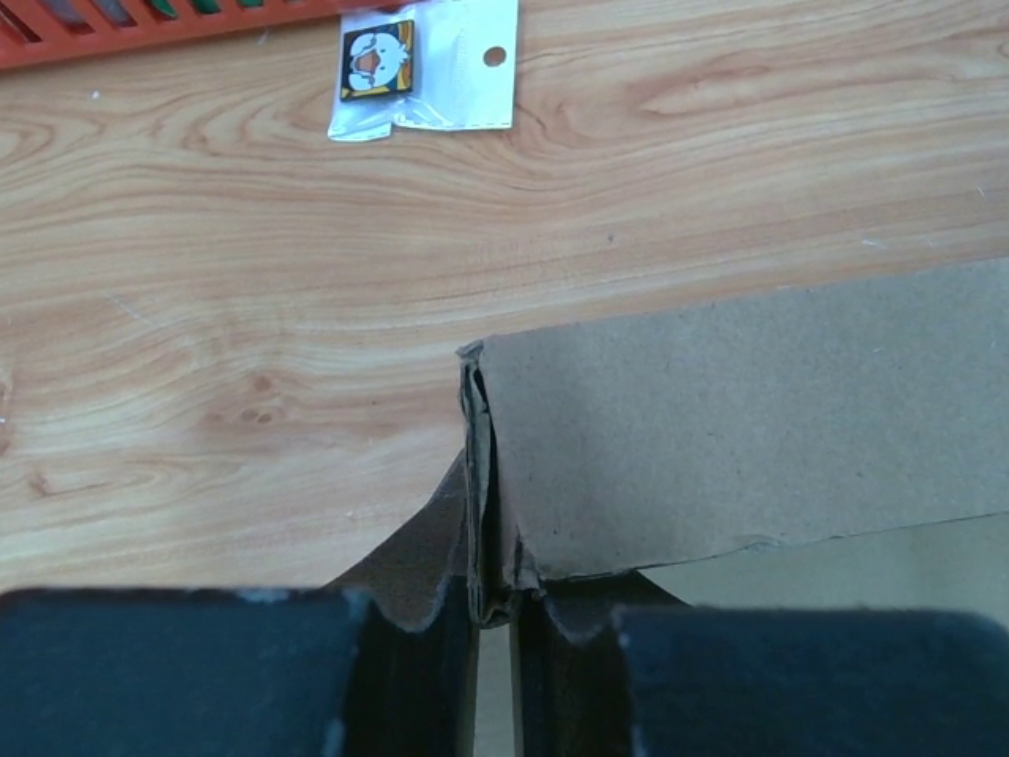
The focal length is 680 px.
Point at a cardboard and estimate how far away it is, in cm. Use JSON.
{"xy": [798, 417], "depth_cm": 7.6}
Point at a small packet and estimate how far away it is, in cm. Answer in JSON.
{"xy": [428, 54], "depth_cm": 23.4}
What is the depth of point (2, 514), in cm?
21.5
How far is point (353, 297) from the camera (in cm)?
22.4
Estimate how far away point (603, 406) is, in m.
0.077
